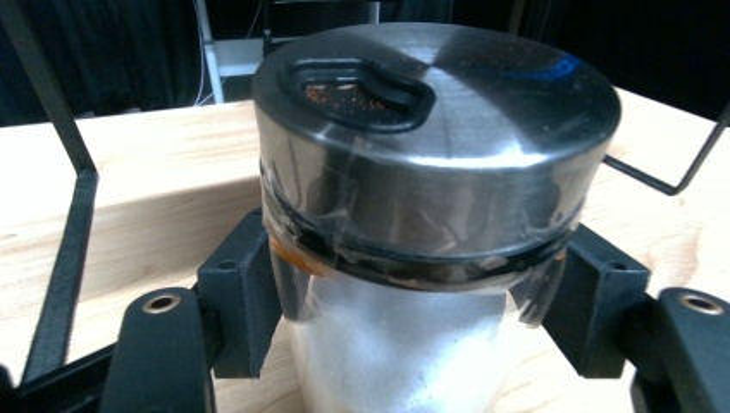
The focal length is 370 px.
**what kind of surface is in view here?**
It's a light wood-grain tabletop.

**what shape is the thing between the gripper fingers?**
It's cylindrical with a flat round top.

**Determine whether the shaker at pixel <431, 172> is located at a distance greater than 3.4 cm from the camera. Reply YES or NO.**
YES

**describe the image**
Two black gripper fingers are around a shaker-like container with a metal lid on a light wood table, with black metal bars at the sides and a dark background.

